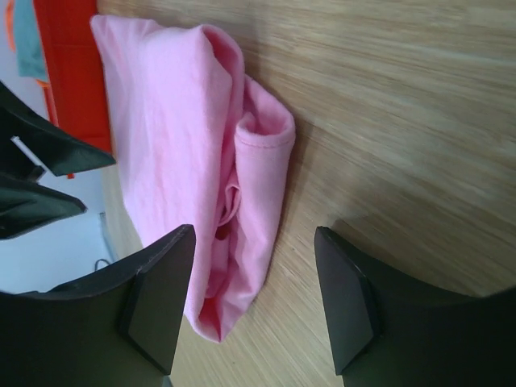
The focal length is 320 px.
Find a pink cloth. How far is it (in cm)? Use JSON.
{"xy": [205, 139], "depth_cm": 15.8}
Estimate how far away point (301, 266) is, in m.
0.170
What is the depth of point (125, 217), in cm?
58.5
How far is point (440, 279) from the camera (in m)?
0.107
